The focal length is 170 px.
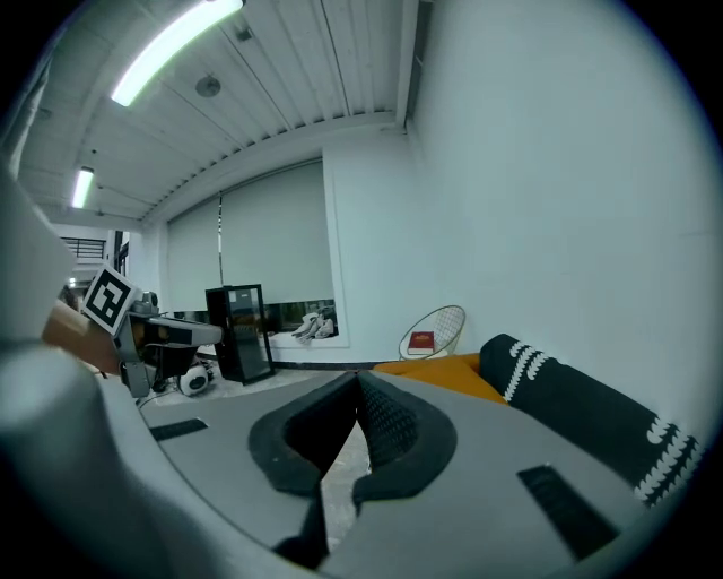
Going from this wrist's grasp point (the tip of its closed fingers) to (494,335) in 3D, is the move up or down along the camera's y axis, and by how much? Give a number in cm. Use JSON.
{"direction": "down", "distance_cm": 22.1}

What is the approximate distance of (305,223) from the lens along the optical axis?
1.91 meters

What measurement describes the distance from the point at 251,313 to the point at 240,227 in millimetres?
1267

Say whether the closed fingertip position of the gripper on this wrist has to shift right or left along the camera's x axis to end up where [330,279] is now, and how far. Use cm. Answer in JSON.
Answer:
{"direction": "left", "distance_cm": 29.1}

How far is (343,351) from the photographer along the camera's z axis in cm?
175.7

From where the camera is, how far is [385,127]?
5.263 feet

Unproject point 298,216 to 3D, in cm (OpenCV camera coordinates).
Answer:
(-69.9, -81.6, 192.0)

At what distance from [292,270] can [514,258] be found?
2.00 meters

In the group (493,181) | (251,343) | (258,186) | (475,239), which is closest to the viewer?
(493,181)

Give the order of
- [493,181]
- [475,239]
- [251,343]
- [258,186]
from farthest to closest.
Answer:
[258,186], [251,343], [475,239], [493,181]

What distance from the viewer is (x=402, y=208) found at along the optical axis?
1.63 meters

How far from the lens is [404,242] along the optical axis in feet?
5.36

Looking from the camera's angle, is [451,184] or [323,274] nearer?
[451,184]

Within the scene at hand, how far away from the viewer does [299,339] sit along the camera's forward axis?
5.748 feet

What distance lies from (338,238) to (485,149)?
1420 millimetres

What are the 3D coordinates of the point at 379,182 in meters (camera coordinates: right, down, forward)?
(0.233, -1.082, 1.656)

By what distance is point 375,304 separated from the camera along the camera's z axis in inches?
66.72

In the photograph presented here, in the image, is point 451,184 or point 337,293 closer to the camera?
point 451,184

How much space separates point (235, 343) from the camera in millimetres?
1458

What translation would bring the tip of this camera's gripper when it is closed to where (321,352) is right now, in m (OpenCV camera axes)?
(-0.386, 0.693, 1.684)

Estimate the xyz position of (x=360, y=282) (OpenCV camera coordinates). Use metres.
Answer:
(0.038, -0.024, 1.711)

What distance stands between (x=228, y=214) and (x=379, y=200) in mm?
2156

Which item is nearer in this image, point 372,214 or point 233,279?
point 372,214

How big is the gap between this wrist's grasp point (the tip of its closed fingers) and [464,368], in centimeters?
75.6

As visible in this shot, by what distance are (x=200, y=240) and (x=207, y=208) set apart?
20.87 inches

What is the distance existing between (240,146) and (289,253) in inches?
67.48

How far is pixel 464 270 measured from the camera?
1.07m
